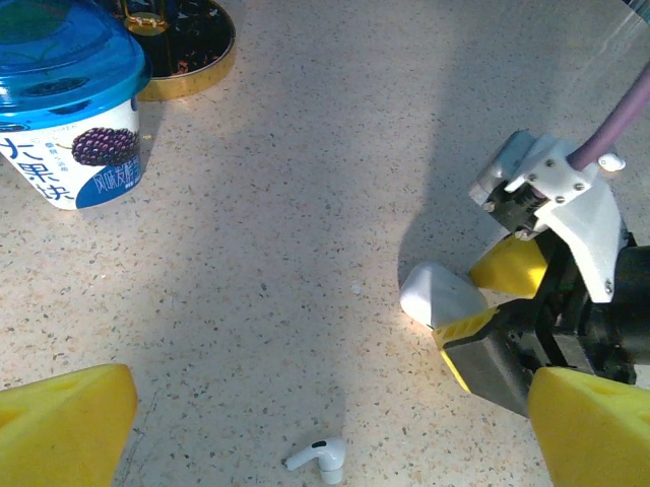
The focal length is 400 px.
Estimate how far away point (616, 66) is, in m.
0.536
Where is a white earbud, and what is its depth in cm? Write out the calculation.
Position in the image: (328, 450)
Edge pixels: (292, 456), (344, 462)
Span in the image = √((344 − 292)² + (462 − 456)²) = 52 px
Actual span ≈ 2.8 cm
Depth = focal length × actual span ÷ span in the image = 400 × 2.8 ÷ 52 = 21.5 cm
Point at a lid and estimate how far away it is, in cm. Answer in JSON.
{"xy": [73, 63], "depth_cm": 20.0}
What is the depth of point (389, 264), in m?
0.295
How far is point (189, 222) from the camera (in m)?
0.280
